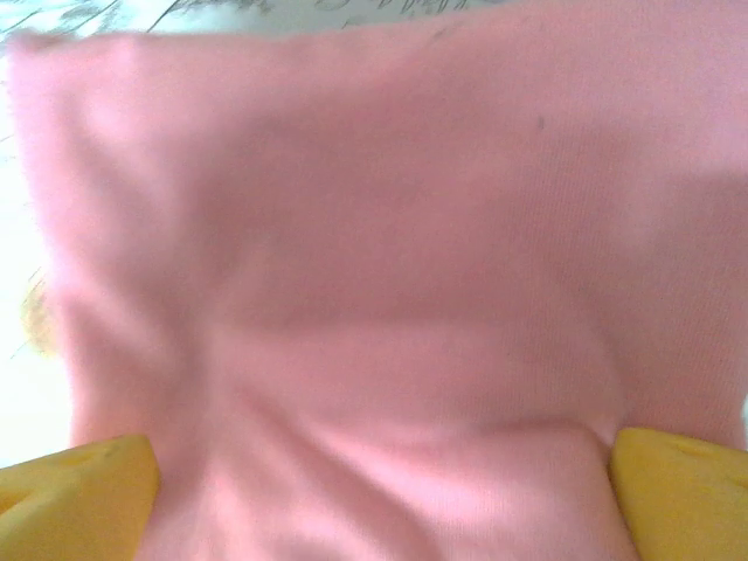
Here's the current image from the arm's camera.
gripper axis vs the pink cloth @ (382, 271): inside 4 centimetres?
yep
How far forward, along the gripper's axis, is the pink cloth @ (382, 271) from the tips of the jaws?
4.1 centimetres
